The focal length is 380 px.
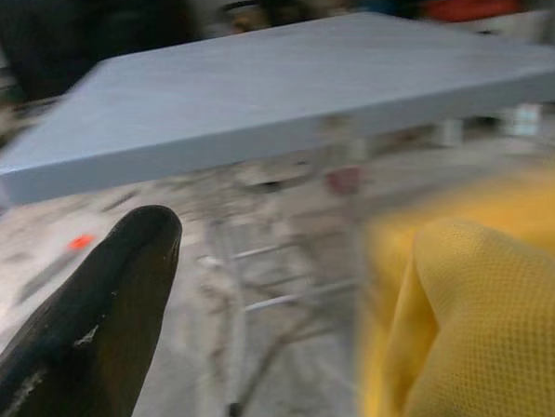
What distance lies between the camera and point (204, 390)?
88.9 cm

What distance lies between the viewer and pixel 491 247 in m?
0.078

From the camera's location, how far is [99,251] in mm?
74

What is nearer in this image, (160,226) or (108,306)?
(108,306)

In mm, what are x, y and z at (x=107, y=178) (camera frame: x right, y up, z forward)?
(-197, 35, 433)

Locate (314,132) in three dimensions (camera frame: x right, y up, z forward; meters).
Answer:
(0.044, 0.090, 0.446)

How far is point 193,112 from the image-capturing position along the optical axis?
498 millimetres

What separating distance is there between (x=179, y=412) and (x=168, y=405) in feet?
0.115

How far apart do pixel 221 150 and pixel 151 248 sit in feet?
1.210

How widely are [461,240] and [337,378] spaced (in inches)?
34.95

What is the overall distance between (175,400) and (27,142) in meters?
0.670

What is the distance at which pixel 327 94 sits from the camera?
1.614 feet

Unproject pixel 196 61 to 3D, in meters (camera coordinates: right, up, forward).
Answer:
(-0.172, 0.310, 0.793)

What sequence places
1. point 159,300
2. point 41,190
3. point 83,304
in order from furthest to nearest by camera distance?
point 41,190
point 159,300
point 83,304

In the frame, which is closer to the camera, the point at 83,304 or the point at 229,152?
the point at 83,304

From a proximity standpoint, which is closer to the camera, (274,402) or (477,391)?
(477,391)

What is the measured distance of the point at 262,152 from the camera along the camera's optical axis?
0.448 metres

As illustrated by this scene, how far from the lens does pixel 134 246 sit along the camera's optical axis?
0.251ft

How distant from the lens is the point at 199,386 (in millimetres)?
899

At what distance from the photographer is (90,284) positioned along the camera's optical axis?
0.064m

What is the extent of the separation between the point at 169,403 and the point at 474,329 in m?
0.959

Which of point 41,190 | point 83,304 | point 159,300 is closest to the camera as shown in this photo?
point 83,304

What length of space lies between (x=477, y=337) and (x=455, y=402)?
14 millimetres
